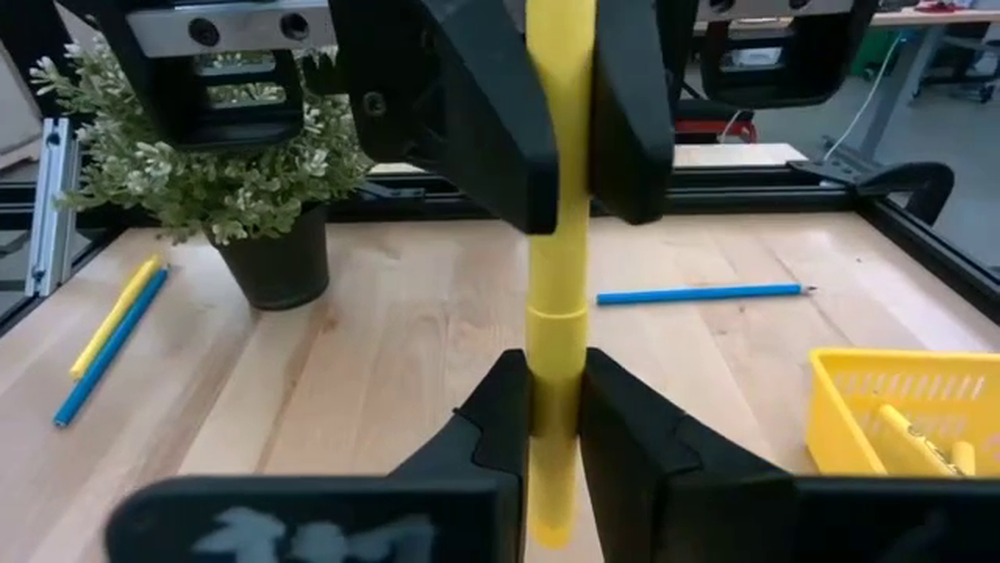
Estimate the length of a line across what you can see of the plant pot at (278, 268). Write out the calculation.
Actual span ≈ 6.7 cm
Edges: (236, 280), (325, 249)
Span in the image = √((325 − 236)² + (280 − 249)²) = 94 px
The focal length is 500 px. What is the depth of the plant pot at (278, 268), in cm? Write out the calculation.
Depth = focal length × actual span / span in the image = 500 × 6.7 / 94 = 35.6 cm
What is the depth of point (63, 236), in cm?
42.3
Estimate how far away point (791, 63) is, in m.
0.147
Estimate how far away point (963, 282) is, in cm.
39.5
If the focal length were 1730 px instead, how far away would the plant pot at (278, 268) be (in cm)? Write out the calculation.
Depth = focal length × actual span / span in the image = 1730 × 6.7 / 94 = 123.3 cm
